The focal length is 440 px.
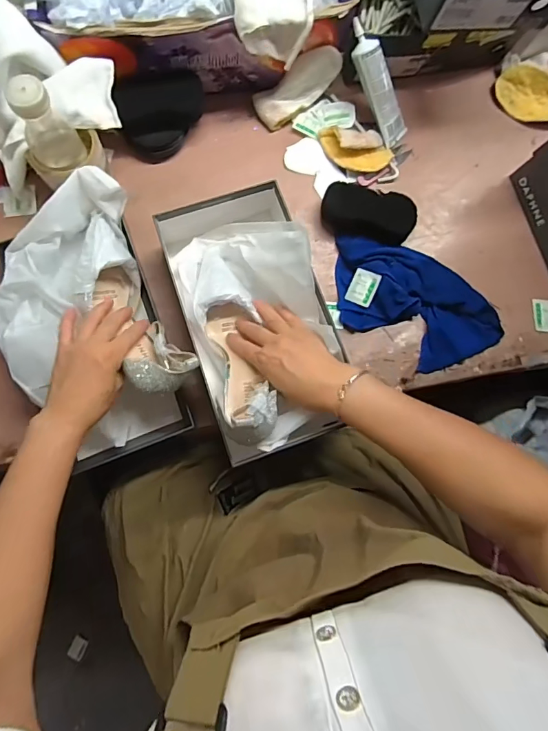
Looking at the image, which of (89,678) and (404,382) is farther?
(89,678)

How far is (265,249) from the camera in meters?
0.517

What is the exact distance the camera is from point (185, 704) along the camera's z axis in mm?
274

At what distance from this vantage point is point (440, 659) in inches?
10.51

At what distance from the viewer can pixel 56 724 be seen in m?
1.095

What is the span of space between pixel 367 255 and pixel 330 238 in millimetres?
59

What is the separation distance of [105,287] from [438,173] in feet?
1.643

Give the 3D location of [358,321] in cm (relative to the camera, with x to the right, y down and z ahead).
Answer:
(10.9, -6.5, 58.0)

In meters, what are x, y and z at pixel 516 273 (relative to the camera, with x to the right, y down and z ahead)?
(0.336, -0.136, 0.623)

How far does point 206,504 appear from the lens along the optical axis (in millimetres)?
555

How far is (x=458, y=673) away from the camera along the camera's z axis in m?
0.257

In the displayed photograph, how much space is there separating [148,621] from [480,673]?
37.5 cm

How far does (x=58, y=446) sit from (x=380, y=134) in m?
0.566

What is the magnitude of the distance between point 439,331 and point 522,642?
0.384 meters

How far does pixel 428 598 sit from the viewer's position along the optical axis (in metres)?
0.306

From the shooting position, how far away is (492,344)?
601 millimetres

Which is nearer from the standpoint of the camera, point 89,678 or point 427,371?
point 427,371

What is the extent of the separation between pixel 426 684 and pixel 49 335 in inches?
17.78

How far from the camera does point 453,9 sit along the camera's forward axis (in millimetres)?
447

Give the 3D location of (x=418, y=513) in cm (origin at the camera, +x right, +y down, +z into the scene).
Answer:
(16.2, 16.0, 55.4)

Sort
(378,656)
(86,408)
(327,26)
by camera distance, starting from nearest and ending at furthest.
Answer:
(378,656) < (86,408) < (327,26)

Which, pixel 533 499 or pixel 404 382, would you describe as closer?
pixel 533 499

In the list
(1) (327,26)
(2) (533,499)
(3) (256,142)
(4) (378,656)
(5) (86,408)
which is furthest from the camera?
(3) (256,142)
